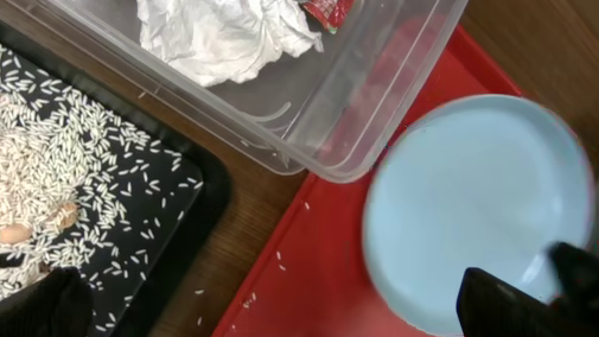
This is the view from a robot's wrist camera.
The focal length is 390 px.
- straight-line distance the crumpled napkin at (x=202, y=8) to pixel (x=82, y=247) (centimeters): 17
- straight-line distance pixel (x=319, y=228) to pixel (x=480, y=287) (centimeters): 22
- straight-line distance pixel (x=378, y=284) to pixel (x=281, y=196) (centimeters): 11
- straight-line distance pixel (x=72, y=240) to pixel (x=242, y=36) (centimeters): 17
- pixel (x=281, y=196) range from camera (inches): 12
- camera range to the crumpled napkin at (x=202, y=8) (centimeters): 23
